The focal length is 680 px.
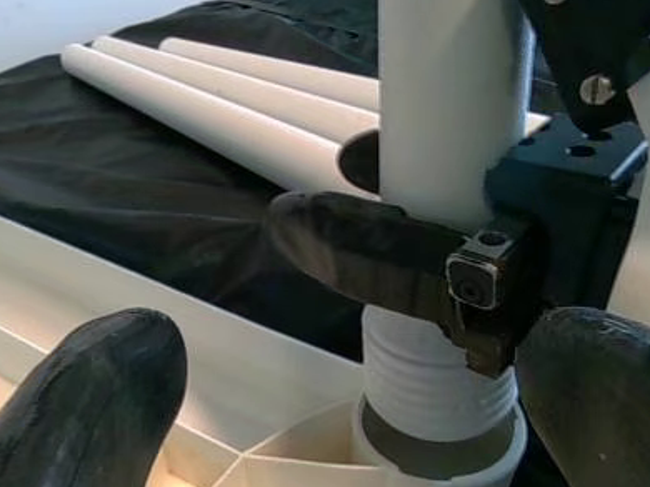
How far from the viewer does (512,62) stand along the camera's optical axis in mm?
149

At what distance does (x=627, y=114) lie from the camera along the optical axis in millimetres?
122

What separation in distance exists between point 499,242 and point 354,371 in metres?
0.08

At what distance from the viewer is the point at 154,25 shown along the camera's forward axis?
63.8cm

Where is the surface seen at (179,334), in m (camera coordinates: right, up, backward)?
(-0.021, -0.013, -0.099)

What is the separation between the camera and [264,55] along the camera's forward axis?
54.2 cm

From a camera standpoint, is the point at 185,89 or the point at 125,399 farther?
the point at 185,89

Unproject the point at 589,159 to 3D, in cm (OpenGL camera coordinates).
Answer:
(5.3, 1.7, -14.2)

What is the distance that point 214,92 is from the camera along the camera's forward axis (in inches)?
17.66

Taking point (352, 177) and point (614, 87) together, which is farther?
point (352, 177)

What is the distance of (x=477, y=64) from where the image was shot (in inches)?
5.80

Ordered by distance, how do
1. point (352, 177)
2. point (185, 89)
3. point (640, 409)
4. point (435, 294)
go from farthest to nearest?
point (185, 89) > point (352, 177) > point (435, 294) > point (640, 409)

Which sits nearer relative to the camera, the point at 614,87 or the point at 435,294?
the point at 614,87

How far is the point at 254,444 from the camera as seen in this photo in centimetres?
21.9

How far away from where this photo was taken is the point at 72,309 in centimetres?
27.8

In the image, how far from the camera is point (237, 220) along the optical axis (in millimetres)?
336

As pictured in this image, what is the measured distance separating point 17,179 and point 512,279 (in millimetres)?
330

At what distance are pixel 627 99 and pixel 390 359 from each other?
0.09m

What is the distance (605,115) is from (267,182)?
27.3 cm

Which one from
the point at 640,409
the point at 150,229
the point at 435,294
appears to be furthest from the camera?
the point at 150,229

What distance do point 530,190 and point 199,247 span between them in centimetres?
20.0

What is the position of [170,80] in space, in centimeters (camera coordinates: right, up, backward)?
(-10.4, 10.9, -46.5)

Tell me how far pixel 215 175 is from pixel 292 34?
0.758 ft
